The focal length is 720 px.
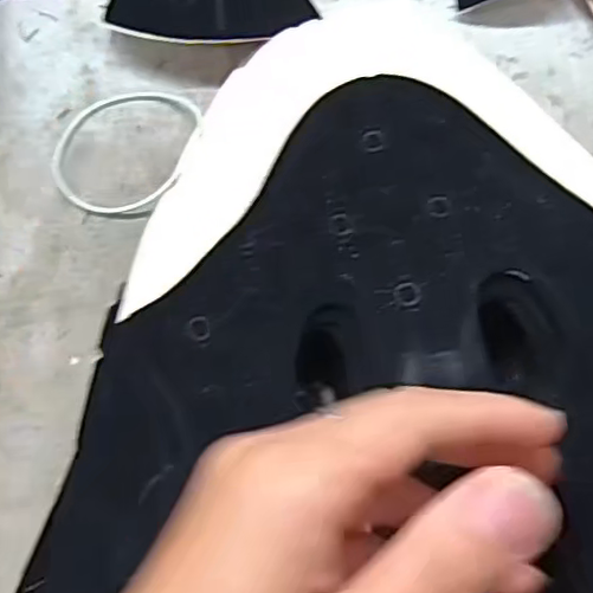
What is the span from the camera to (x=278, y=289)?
0.826ft

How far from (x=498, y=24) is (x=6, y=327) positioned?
0.854ft

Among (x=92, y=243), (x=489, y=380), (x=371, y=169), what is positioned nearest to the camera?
(x=489, y=380)

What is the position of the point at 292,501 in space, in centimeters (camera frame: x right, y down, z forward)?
(-0.1, 4.3, 16.0)

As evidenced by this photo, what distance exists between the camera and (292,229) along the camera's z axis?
25.9 centimetres

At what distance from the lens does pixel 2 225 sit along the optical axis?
301mm

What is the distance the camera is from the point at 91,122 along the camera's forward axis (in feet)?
1.039

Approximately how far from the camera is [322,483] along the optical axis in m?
0.163

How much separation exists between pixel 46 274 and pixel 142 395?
8.4 cm

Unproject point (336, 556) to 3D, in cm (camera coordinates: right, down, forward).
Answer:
(0.9, 5.6, 16.2)

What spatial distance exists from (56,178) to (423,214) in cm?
16.0

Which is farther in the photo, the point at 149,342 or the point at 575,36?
the point at 575,36

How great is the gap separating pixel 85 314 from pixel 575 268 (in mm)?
189

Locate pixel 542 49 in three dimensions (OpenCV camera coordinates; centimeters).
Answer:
(11.6, -11.6, 32.9)

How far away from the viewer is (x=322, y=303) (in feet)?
0.817

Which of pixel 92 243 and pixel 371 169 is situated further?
pixel 92 243

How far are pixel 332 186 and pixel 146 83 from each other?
0.381ft

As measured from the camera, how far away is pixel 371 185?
26.4 cm

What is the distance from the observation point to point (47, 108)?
1.043 ft

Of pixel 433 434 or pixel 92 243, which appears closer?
pixel 433 434

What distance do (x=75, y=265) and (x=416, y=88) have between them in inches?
6.17

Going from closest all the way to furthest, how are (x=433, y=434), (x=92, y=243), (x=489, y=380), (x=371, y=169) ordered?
(x=433, y=434) → (x=489, y=380) → (x=371, y=169) → (x=92, y=243)

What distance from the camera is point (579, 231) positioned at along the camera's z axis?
0.818 ft
